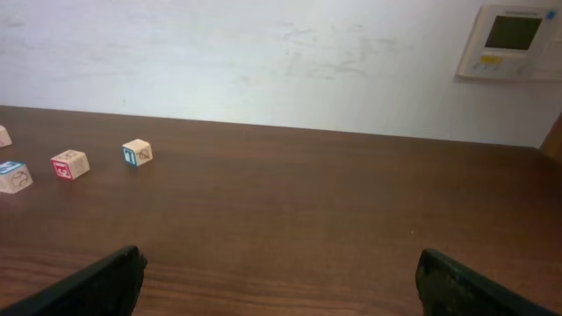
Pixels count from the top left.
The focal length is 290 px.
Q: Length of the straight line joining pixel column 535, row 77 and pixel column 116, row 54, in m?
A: 0.83
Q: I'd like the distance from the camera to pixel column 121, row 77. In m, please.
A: 0.59
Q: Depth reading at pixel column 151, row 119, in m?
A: 0.62
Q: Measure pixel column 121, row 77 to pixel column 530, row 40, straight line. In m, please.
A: 0.80
